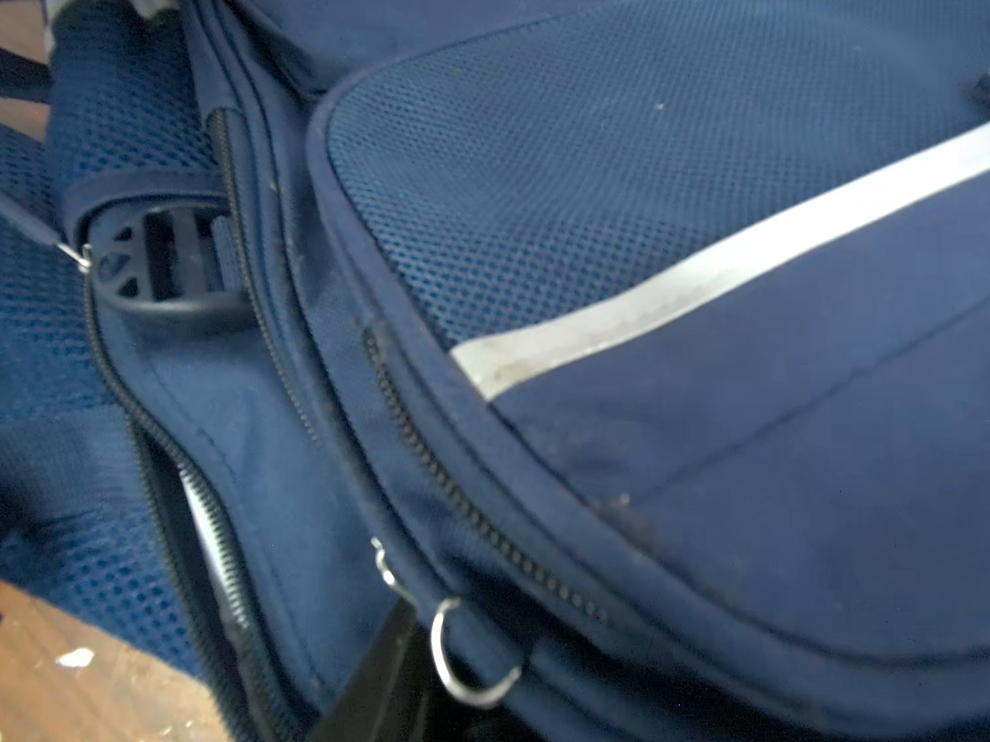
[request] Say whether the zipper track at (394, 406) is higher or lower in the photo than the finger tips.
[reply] higher
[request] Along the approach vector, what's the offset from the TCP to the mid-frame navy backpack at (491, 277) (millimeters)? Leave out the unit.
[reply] 12
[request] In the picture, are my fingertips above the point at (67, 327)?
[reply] no
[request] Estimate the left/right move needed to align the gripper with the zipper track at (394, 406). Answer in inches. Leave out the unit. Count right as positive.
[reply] -0.6
